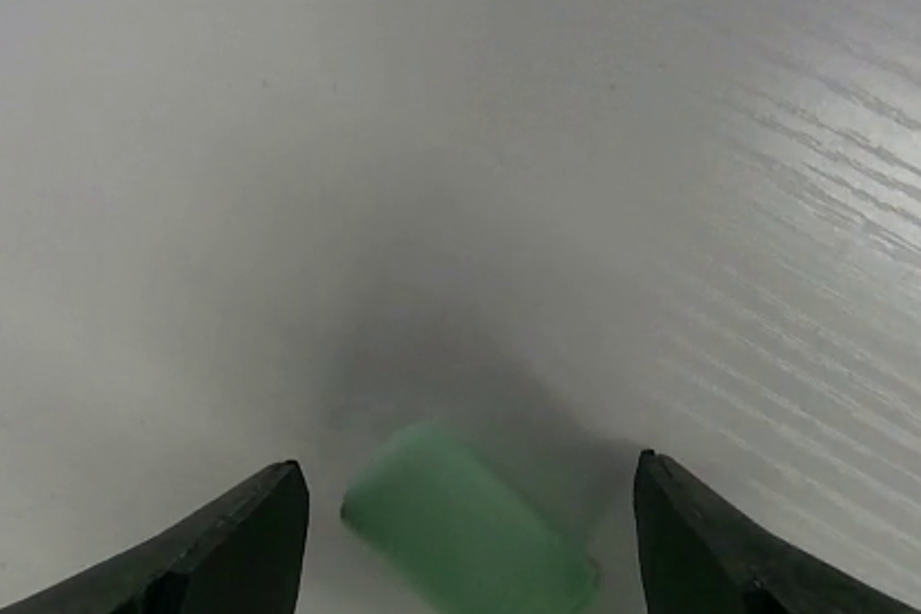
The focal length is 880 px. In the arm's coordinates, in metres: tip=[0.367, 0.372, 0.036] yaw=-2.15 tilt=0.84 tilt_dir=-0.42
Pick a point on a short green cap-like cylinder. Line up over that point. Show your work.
Short green cap-like cylinder: pixel (470, 539)
Where the gripper would land: (469, 478)
Gap right in the picture ≈ 0.002 m
Gap up in the picture ≈ -0.008 m
Picture right, in the arm's axes = (cos(yaw), sin(yaw)) = (cos(-2.15), sin(-2.15)) = (-0.547, -0.837)
Picture up, in the arm's axes = (-sin(yaw), cos(yaw)) = (0.837, -0.547)
Move = gap right · picture right + gap up · picture up = 0.002 · (-0.547, -0.837) + (-0.008) · (0.837, -0.547) = (-0.008, 0.003) m
Target = tip + move = (0.367, 0.372) + (-0.008, 0.003) = (0.359, 0.375) m
Length of the move = √((-0.008)² + 0.003²) = 0.009 m
Already lined up (within 0.02 m)? 0.009 < 0.02, so yes
